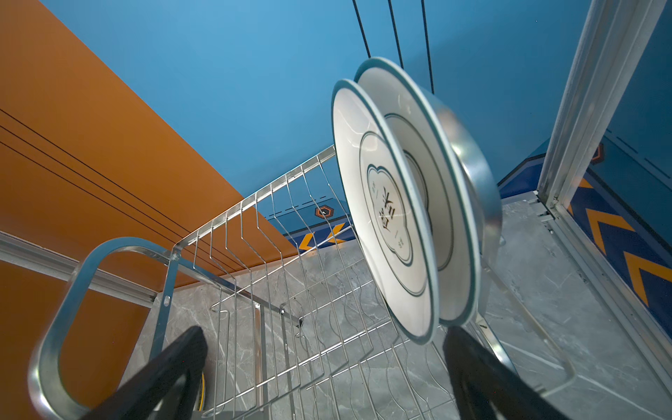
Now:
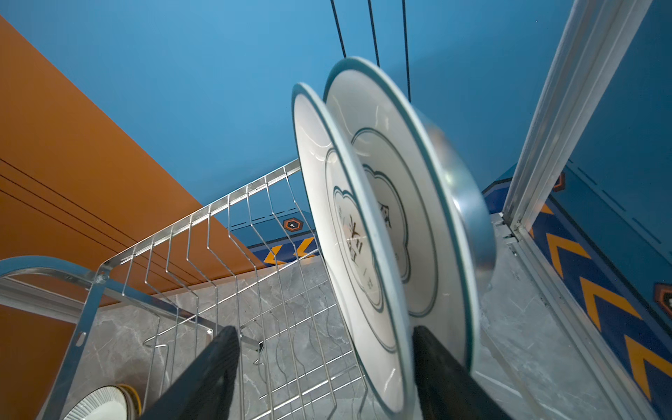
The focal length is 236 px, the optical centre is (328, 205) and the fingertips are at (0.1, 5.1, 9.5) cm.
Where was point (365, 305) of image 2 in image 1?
[394, 264]
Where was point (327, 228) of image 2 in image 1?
[360, 205]
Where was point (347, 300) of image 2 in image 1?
[377, 264]
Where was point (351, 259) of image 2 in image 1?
[383, 227]
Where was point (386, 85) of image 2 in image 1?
[403, 79]
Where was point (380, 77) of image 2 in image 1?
[398, 72]
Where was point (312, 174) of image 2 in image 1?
[346, 157]
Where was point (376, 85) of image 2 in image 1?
[396, 78]
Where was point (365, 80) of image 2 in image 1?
[387, 75]
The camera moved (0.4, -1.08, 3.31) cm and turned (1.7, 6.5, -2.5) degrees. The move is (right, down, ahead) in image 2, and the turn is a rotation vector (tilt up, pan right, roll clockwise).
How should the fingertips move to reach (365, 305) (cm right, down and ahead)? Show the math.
In image 1: (394, 264)
Lens distortion: small
With the camera's turn undone = (394, 264) rotated by (-1.7, -6.5, 2.5) degrees = (364, 272)
Parallax in y = 272 - 305 = -33 px
Pixels from centre = 272 - 205 = 67 px
Depth = (focal length × move down - pixels from centre × move ahead) / parallax = (236 × (-1.08) - 67 × 3.31) / (-33) = (-254.88 - 221.77) / (-33) = -476.65 / (-33) = 14.4 cm
Right of the camera ≈ 2.3 cm
Down from the camera ≈ 5.7 cm
Offset = (right, down, depth) - fingertips = (2.3, 5.7, 14.4) - (0.1, 5.1, 9.5) = (2.2, 0.6, 4.9) cm
If I closed now, would that point be between the fingertips? no
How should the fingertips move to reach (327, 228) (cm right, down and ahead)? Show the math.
In image 1: (360, 205)
Lens distortion: small
With the camera's turn undone = (360, 205) rotated by (-1.7, -6.5, 2.5) degrees = (333, 213)
Parallax in y = 213 - 228 = -15 px
Pixels from centre = 213 - 205 = 8 px
Depth = (focal length × move down - pixels from centre × move ahead) / parallax = (236 × (-1.08) - 8 × 3.31) / (-15) = (-254.88 - 26.48) / (-15) = -281.36 / (-15) = 18.8 cm
Right of the camera = (x - centre x) × depth / focal length = (327 - 328) × 18.8 / 236 = -0.1 cm
Down from the camera = (y - centre y) × depth / focal length = (228 - 205) × 18.8 / 236 = 1.8 cm
Offset = (right, down, depth) - fingertips = (-0.1, 1.8, 18.8) - (0.1, 5.1, 9.5) = (-0.2, -3.3, 9.3) cm
If I closed now, would that point be between the fingertips? no
